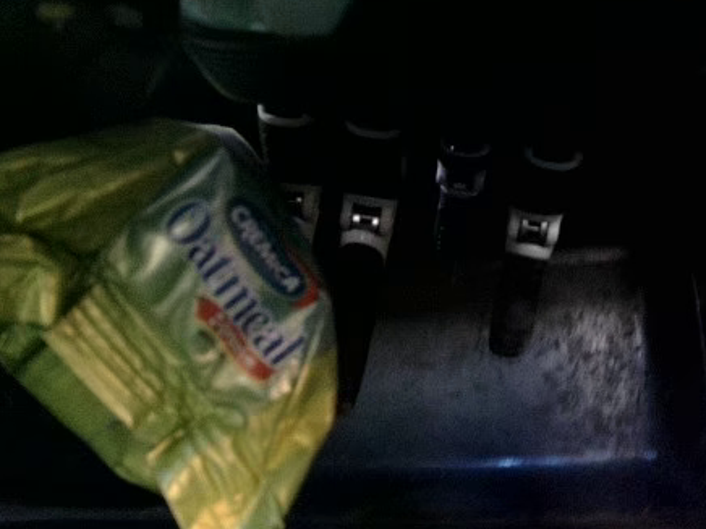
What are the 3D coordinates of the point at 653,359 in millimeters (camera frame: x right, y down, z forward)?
(161, 53, 290)

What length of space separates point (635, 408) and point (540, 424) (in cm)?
5.3

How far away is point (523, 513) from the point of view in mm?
276

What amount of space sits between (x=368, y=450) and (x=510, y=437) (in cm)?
8.5

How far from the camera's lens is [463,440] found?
0.323 meters

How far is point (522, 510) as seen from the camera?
283 mm

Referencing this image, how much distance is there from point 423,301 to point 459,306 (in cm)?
2.3

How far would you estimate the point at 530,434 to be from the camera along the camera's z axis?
0.309 meters

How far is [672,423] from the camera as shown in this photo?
27.3cm

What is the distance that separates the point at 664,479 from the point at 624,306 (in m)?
0.098

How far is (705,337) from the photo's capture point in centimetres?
26.5

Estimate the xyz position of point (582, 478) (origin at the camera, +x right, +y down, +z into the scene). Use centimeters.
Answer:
(12.0, 11.5, 28.8)

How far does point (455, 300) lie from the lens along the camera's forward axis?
348 millimetres

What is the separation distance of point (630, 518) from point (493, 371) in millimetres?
115

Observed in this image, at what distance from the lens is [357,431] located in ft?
1.147

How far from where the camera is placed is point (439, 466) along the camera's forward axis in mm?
324

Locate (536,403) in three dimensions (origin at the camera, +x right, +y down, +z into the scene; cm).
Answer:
(10.1, 7.8, 31.2)

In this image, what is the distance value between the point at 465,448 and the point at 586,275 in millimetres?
120
